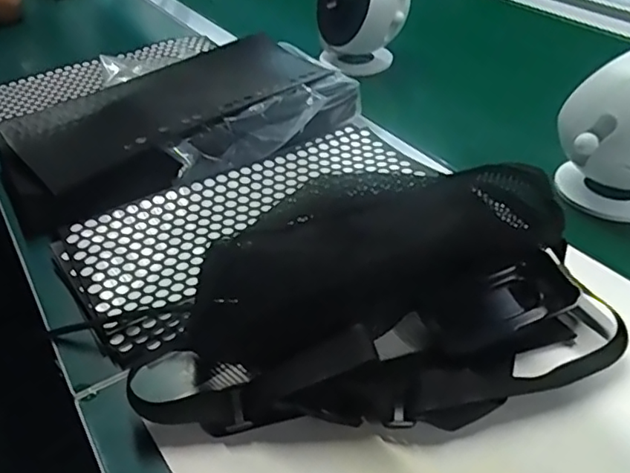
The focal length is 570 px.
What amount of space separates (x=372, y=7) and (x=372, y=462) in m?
0.519

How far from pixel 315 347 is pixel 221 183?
0.231 metres

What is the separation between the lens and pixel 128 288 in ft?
1.395

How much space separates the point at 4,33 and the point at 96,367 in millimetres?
767

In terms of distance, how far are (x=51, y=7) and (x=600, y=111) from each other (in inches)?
35.47

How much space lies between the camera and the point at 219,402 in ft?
1.137

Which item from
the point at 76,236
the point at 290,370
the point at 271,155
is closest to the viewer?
the point at 290,370

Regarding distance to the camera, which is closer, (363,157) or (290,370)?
(290,370)

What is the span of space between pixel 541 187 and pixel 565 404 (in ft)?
0.484

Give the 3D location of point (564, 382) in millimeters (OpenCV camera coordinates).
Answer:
(156, 93, 377)

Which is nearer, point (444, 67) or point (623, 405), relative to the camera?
point (623, 405)

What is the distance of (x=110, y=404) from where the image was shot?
14.10 inches

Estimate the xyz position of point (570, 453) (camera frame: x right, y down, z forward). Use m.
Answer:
(0.146, 0.125, 0.342)

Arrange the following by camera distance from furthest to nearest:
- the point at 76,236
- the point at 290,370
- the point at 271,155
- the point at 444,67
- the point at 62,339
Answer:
the point at 444,67 → the point at 271,155 → the point at 76,236 → the point at 62,339 → the point at 290,370

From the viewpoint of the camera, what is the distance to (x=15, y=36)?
92.8 cm

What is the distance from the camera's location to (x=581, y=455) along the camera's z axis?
0.341m

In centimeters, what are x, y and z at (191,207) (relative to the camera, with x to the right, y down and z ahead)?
(-11.1, -2.6, 49.8)

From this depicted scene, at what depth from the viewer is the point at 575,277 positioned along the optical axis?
1.361 feet

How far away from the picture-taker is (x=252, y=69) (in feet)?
2.146

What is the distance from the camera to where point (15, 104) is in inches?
27.07

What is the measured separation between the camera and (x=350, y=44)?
0.705 m

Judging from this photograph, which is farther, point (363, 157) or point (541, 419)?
point (363, 157)

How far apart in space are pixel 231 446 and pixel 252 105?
0.343 metres
